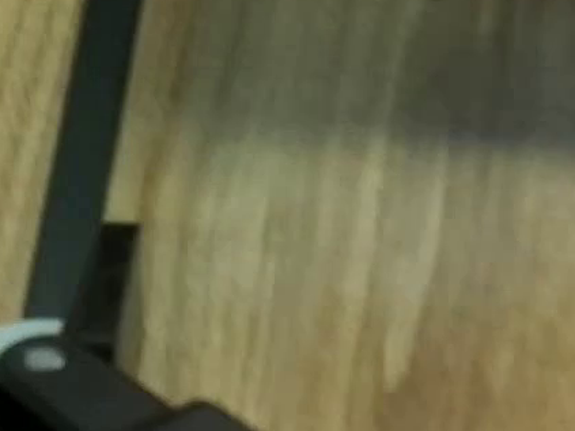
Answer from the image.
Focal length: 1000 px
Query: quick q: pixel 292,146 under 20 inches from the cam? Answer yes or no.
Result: Yes
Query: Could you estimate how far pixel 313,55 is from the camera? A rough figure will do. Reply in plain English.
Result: Roughly 9 inches.
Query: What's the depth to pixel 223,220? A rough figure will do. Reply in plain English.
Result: 9 inches or so.
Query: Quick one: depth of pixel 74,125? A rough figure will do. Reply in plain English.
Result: Approximately 8 inches.
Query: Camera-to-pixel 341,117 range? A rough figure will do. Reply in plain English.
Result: It's about 9 inches away.
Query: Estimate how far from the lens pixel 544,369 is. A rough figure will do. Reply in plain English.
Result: I'd estimate 8 inches.
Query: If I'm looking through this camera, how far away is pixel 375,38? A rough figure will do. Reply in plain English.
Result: Roughly 9 inches.
